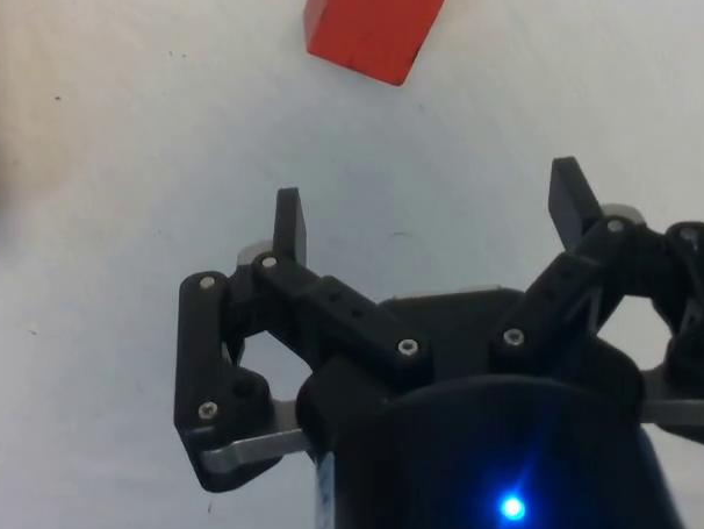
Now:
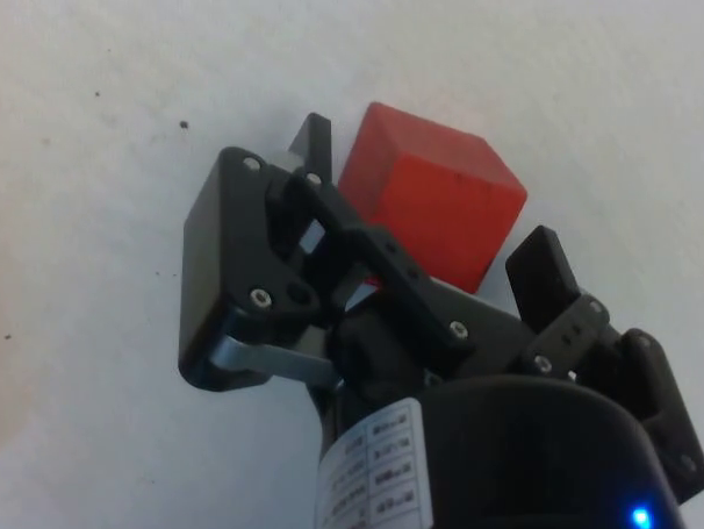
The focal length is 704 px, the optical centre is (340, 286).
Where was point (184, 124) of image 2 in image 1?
out of view
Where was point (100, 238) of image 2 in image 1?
[127, 20]
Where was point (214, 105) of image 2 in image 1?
out of view
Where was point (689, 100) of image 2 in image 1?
out of view
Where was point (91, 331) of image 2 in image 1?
[120, 100]
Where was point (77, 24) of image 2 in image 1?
out of view
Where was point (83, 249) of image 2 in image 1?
[114, 28]
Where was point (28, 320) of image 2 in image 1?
[73, 86]
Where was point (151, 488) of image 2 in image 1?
[165, 242]
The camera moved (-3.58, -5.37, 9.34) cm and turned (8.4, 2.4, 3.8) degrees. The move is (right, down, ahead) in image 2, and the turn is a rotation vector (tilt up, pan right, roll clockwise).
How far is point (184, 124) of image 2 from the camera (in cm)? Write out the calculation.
In image 1: out of view, so can't triangulate
Estimated depth ≈ 25.5 cm
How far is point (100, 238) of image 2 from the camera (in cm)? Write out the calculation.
In image 1: (127, 20)
Lens distortion: small
Without the rotation = (127, 20) rotated by (-8.4, -2.4, -3.8) degrees = (91, 145)
Parallax in y = 145 - 238 = -93 px
Pixels from centre = 145 - 286 = -141 px
Depth = (focal length * move down - pixels from centre * move ahead) / parallax = (704 * (-5.37) - (-141) * 9.34) / (-93) = (-3780.48 - (-1316.94)) / (-93) = -2463.54 / (-93) = 26.5 cm
